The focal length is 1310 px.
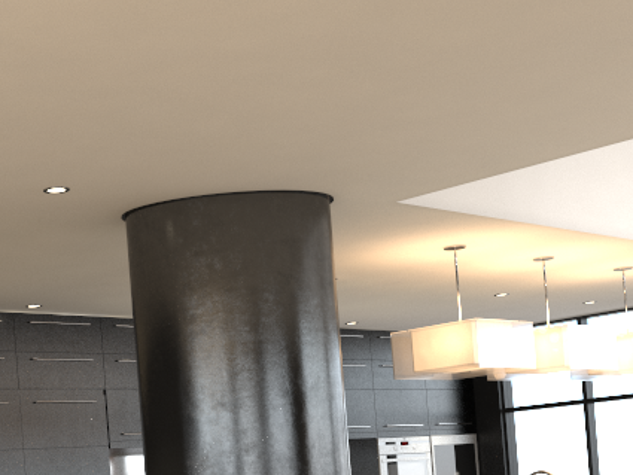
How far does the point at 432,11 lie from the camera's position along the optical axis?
147 inches

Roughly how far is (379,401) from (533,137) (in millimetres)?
5847

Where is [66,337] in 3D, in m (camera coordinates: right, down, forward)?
(-1.61, 0.62, 8.43)

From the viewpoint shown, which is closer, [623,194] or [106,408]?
[623,194]

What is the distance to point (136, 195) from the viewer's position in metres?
5.44

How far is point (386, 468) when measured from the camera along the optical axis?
10.7 meters

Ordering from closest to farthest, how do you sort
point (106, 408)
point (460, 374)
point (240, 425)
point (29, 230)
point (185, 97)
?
point (185, 97), point (240, 425), point (29, 230), point (460, 374), point (106, 408)

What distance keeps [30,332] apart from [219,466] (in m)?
3.20

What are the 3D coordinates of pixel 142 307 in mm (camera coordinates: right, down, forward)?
(-738, 289, 5608)

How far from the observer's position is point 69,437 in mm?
8281

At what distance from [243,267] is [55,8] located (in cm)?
227

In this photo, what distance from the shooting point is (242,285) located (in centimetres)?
550

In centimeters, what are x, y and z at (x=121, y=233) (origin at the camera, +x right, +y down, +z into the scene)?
(-90, -3, 613)

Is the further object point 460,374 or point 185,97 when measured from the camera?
point 460,374

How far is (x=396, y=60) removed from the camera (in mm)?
4099

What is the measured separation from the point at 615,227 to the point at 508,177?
106 centimetres

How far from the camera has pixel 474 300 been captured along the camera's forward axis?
31.7ft

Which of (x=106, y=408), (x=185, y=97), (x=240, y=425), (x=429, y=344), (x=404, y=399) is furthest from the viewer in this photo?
(x=404, y=399)

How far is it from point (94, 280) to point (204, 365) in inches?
81.4

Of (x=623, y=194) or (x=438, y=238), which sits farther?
(x=623, y=194)

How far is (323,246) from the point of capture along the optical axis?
571 cm

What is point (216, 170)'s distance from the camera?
17.0 feet

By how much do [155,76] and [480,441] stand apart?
8.31 meters
